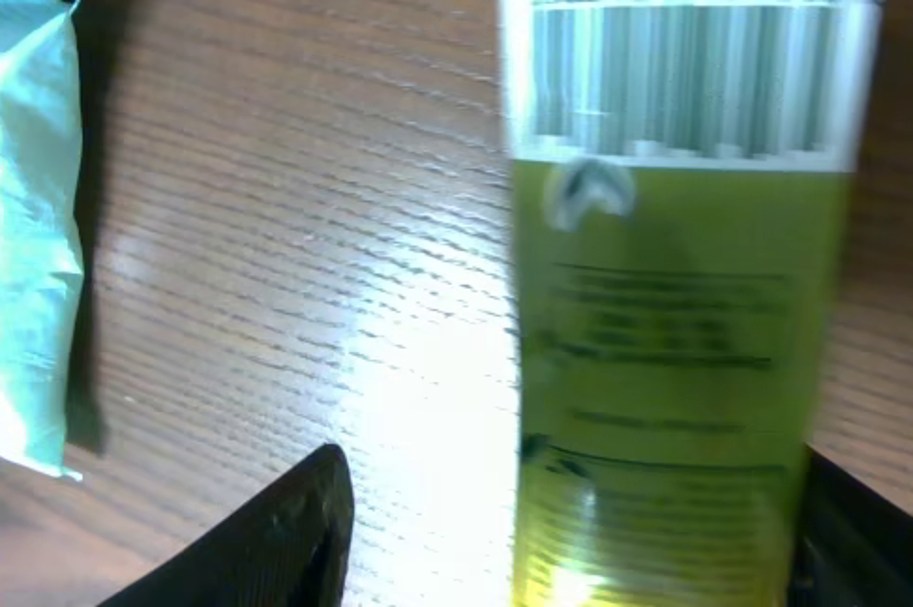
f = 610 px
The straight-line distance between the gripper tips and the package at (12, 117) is 0.125 meters.
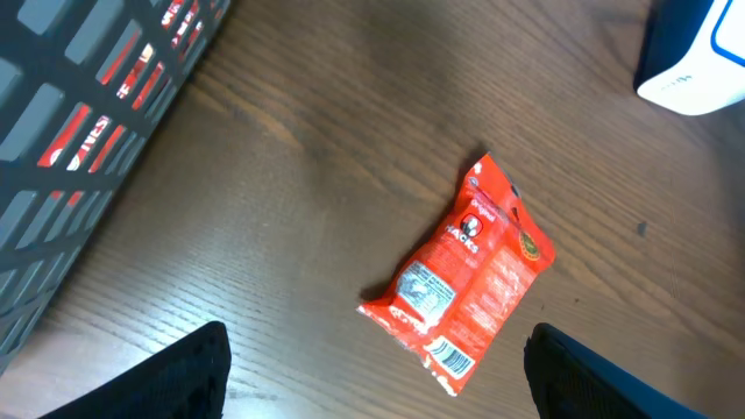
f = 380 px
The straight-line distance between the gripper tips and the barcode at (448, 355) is 0.224 meters.
